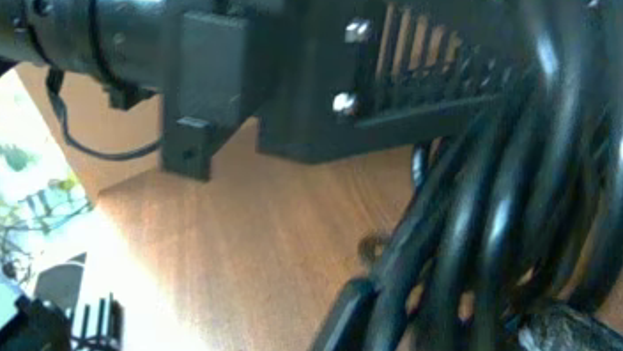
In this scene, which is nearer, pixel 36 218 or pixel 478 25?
pixel 478 25

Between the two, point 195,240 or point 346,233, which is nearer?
point 346,233

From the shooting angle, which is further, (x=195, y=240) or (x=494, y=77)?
(x=195, y=240)

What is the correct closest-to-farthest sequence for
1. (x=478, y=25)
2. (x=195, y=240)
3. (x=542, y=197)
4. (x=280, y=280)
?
(x=542, y=197), (x=478, y=25), (x=280, y=280), (x=195, y=240)

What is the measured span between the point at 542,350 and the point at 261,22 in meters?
0.086

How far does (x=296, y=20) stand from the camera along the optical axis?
0.139 meters

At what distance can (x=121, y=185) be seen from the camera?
102.1 cm

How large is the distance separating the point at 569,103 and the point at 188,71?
8.0cm

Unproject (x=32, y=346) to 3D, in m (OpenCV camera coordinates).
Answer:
(-0.225, 0.138, 0.460)

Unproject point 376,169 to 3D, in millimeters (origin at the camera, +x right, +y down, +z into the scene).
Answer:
(85, -10, 789)

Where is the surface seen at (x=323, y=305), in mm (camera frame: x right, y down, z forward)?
(10, 132, 608)

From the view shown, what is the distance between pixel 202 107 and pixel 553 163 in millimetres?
77

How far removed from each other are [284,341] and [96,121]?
0.581m

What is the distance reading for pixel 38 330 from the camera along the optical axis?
1.530 ft

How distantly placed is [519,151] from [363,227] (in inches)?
23.14

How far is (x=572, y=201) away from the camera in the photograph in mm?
110

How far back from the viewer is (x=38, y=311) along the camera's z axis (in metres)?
0.474

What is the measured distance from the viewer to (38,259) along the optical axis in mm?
2633

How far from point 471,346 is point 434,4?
0.266 feet

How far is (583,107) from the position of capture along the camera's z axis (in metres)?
0.108

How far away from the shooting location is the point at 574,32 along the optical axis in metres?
0.110

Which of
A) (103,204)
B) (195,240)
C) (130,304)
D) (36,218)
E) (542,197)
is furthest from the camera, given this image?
(36,218)

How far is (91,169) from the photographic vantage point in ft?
3.322
